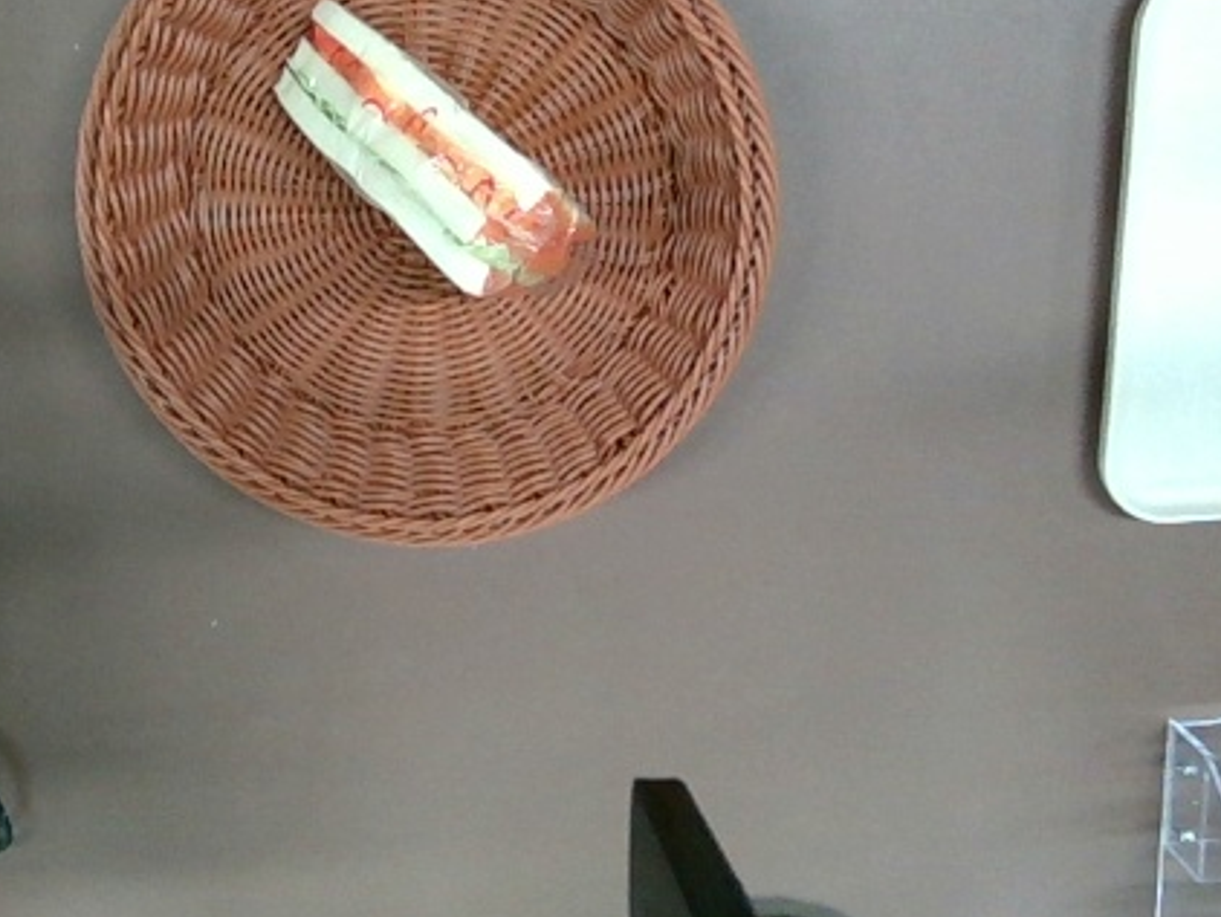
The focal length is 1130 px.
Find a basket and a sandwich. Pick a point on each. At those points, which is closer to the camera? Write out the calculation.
Basket: pixel (290, 400), depth ~ 52.3 cm
Sandwich: pixel (426, 151), depth ~ 41.2 cm
Comparison: 41.2 < 52.3
Closer: sandwich
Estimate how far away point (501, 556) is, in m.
0.564
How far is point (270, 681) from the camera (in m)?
0.584
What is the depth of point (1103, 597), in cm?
56.3
